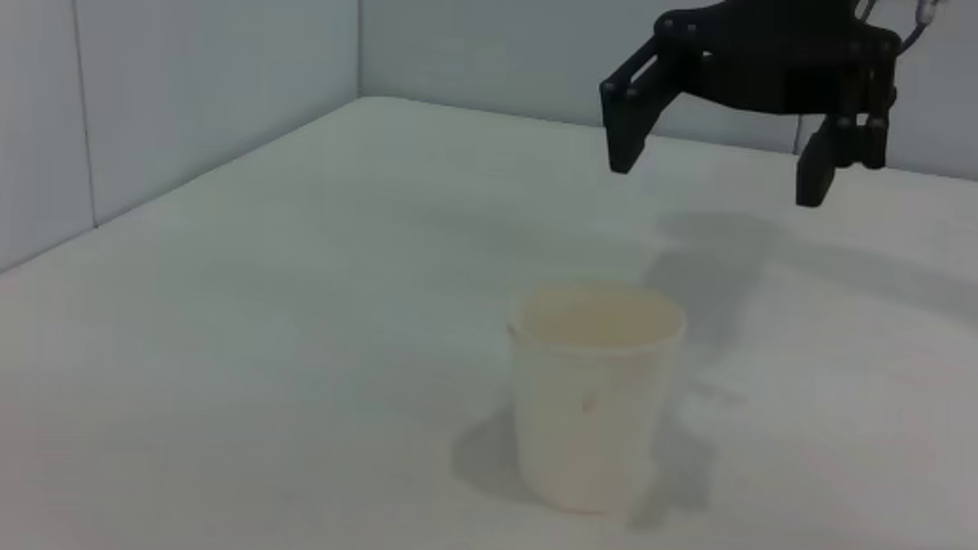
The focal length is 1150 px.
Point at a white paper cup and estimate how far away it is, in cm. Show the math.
Location: (571, 458)
Edges: (550, 503), (608, 283)
Size in pixels = √((608 − 550)² + (503 − 283)²) = 228 px
Actual size ≈ 9.6 cm
Distance = focal length × actual size ÷ size in pixels = 1150 × 9.6 ÷ 228 = 48.4 cm
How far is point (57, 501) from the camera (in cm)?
48.1
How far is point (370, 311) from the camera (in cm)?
65.2
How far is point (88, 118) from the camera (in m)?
0.733
